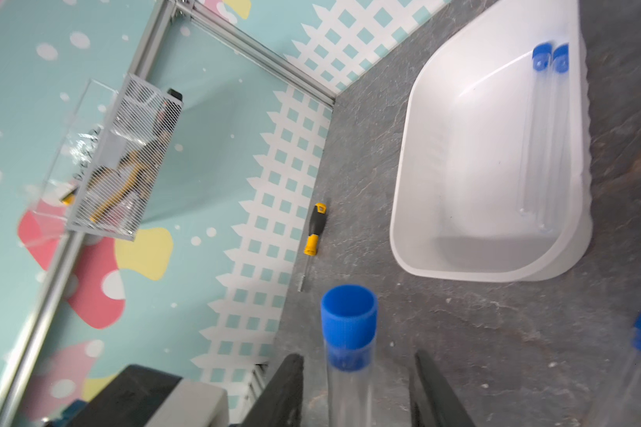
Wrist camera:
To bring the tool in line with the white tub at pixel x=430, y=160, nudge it right.
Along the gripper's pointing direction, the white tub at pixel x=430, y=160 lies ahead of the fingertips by 10.2 inches.
